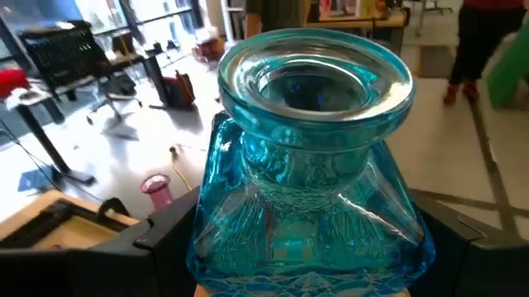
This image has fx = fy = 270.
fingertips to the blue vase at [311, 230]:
0.038 meters
